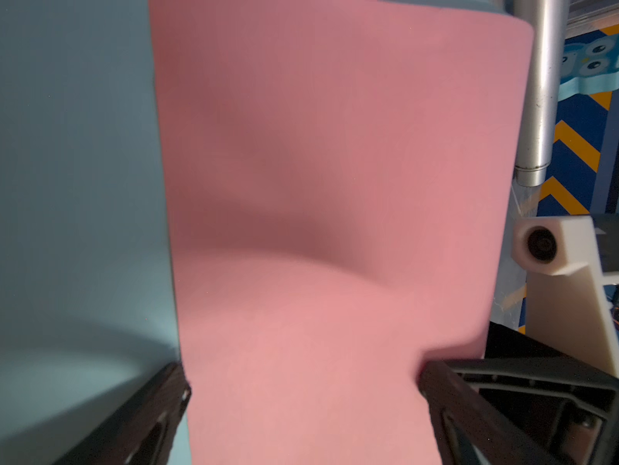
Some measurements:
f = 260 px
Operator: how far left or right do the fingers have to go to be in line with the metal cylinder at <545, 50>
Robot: Right 203 mm.
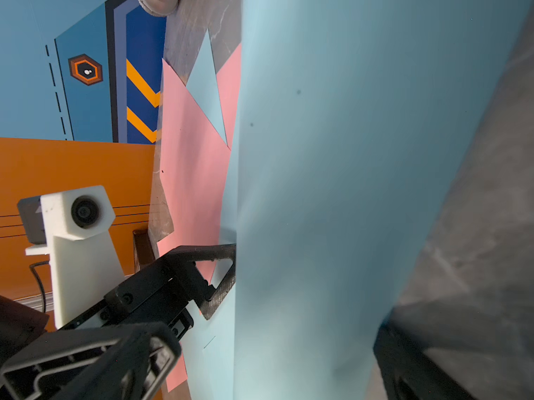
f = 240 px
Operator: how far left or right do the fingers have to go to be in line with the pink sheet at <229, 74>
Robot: Left 30 mm.
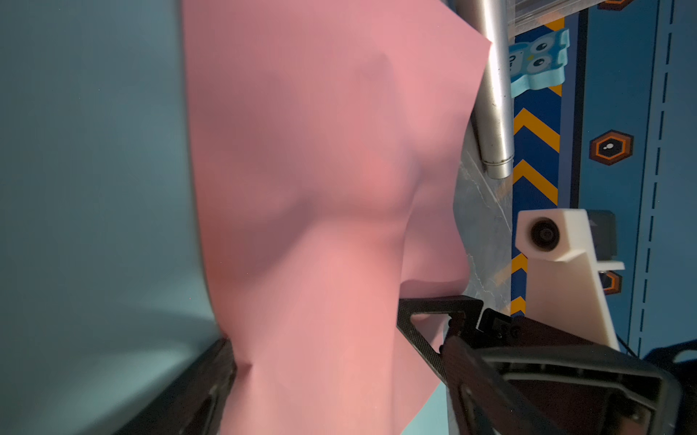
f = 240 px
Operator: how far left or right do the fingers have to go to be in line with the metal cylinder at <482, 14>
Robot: Right 111 mm.
